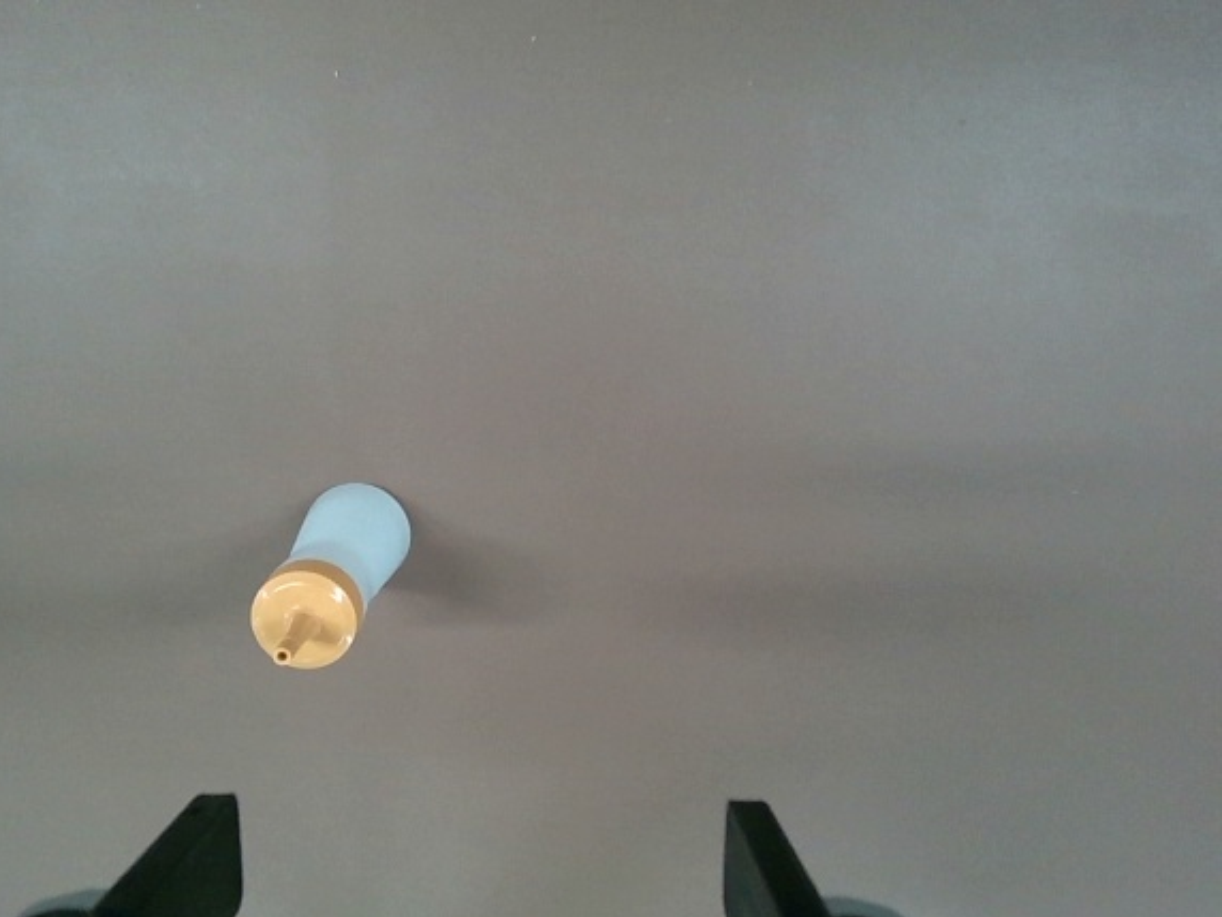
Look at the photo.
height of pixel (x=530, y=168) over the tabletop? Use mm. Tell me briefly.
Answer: Its height is 0 millimeters.
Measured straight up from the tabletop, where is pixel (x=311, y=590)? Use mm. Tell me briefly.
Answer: Its height is 159 millimeters.
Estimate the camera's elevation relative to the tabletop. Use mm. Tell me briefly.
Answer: The camera is at 542 millimeters.
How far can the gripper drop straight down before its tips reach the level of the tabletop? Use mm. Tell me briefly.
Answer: The drop is 401 millimeters.
